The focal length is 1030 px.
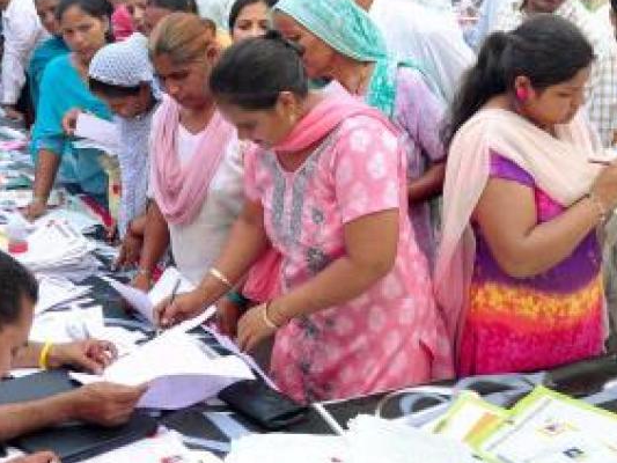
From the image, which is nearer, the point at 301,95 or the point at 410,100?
the point at 301,95

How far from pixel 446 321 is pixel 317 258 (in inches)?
13.8

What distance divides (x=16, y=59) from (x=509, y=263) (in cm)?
345

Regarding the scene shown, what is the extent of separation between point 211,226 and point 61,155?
1.01m

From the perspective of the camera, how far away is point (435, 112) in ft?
7.94

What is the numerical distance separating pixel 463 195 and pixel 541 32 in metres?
0.33

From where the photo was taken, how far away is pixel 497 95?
6.67ft

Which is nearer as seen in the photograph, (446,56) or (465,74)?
(465,74)

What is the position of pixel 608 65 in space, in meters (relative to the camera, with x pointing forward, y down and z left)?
(2.86, -0.47, -0.84)

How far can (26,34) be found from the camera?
15.5 feet

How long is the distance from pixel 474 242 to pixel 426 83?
0.59 metres

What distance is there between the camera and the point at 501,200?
1.87 m

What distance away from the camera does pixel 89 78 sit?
2.71m

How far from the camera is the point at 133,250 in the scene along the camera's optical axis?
8.93ft

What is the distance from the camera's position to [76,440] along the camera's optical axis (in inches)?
67.5

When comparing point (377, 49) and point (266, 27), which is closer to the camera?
point (377, 49)

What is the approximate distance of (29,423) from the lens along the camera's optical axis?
172 centimetres

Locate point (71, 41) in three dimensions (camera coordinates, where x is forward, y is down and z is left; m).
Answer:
(3.40, -0.64, 0.79)

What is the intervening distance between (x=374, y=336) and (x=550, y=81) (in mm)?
585

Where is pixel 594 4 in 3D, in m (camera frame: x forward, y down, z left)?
(4.62, -1.03, -1.30)

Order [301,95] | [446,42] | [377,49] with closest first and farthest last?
[301,95] < [377,49] < [446,42]

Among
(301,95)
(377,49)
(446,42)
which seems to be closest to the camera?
(301,95)

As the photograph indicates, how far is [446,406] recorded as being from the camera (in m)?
1.82
